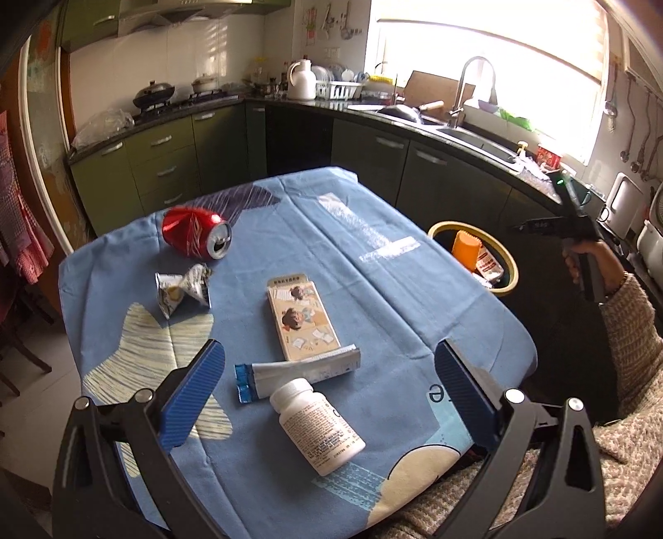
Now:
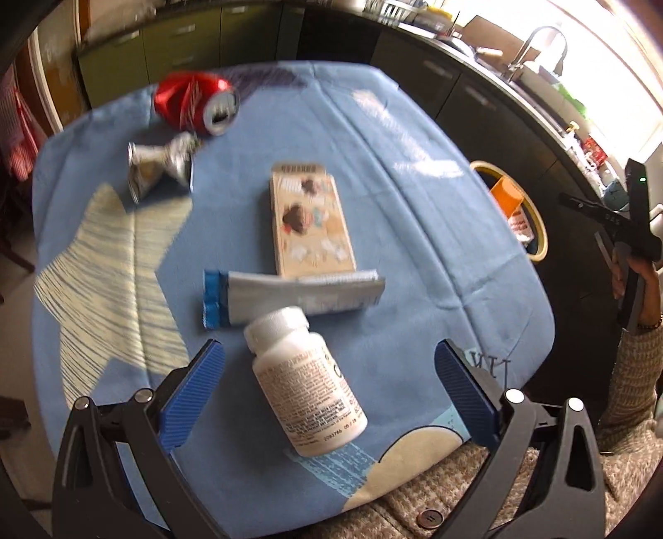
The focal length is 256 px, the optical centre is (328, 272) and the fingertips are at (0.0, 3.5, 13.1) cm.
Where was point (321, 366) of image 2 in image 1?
[323, 410]
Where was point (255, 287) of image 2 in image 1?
[272, 370]
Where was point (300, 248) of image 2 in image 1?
[298, 340]
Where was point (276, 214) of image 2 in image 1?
[277, 318]
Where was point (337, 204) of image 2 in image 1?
[319, 302]
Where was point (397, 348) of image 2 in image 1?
[384, 395]
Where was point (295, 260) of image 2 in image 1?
[296, 348]
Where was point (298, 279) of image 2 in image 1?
[300, 360]
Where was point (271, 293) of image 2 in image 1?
[284, 372]
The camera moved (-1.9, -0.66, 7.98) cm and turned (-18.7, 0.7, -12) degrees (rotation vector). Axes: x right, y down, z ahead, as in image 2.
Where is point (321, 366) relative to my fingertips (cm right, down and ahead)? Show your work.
In image 1: (323, 410)
Lens distortion: too large to triangulate
Depth ≈ 12.8 cm
Right of the camera ≈ -0.4 cm
Down from the camera ≈ 5.0 cm
Offset = (right, down, depth) − fingertips = (-0.4, 5.0, 12.8) − (0.0, 3.5, 13.1) = (-0.4, 1.5, -0.3) cm
Between the fingers? maybe
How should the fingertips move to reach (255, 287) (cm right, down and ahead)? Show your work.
In image 1: (272, 370)
Lens distortion: too large to triangulate
Depth ≈ 16.6 cm
Right of the camera ≈ -4.9 cm
Down from the camera ≈ 1.0 cm
Offset = (right, down, depth) − fingertips = (-4.9, 1.0, 16.6) − (0.0, 3.5, 13.1) = (-4.9, -2.5, 3.5) cm
Between the fingers? no
